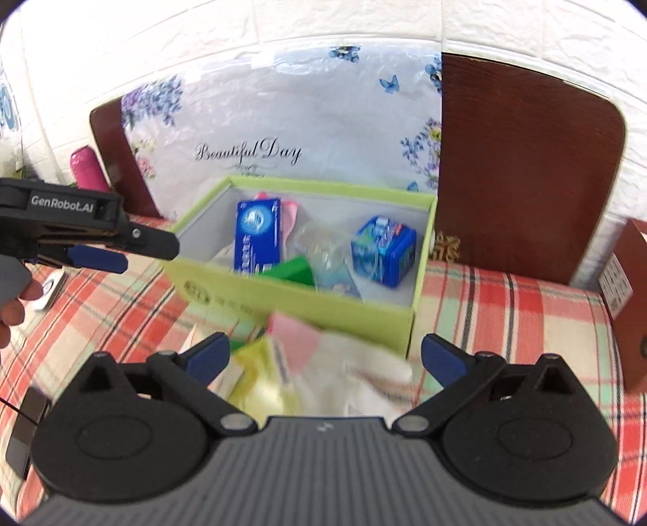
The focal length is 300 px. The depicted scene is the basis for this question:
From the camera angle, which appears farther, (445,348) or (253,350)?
(253,350)

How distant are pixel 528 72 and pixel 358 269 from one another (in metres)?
0.277

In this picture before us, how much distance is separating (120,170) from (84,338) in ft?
1.115

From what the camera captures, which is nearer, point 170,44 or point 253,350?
point 253,350

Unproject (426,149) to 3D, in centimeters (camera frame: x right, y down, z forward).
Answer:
(10.2, -11.3, 27.4)

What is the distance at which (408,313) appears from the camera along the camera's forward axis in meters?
0.201

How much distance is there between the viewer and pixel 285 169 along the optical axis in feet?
1.148

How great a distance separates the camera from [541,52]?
0.172 metres

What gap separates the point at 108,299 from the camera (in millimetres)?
364

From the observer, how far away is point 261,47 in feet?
0.893

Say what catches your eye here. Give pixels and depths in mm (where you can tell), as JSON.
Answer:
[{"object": "yellow packet", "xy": [263, 376], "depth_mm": 210}, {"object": "blue medicine box", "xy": [257, 231], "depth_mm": 349}, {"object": "light green box", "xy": [283, 300], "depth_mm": 246}, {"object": "green carton", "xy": [289, 269], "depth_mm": 283}, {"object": "clear plastic cup", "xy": [324, 247]}, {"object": "blue tin", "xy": [384, 255], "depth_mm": 292}]

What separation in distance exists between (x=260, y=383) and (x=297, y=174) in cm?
24.0

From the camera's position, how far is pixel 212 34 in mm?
272

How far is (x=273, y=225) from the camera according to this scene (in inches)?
13.79

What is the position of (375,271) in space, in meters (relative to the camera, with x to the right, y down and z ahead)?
(0.054, 0.010, 0.316)

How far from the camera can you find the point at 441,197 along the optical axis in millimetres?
303

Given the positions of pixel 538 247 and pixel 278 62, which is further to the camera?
pixel 538 247

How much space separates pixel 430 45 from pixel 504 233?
21.7 cm
